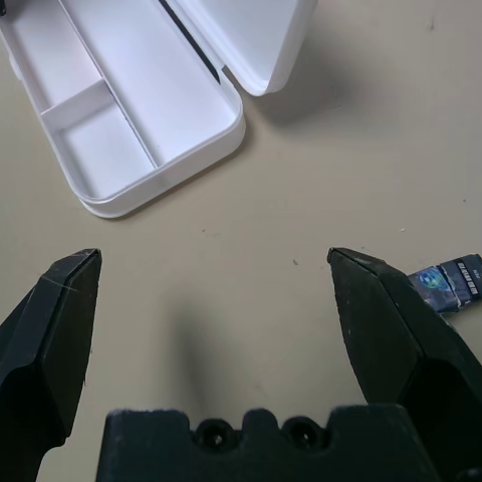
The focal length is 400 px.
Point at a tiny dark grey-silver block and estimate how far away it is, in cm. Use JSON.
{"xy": [453, 282], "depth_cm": 13.6}
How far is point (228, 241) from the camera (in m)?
0.167
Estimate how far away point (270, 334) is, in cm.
15.2
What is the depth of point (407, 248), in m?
0.152
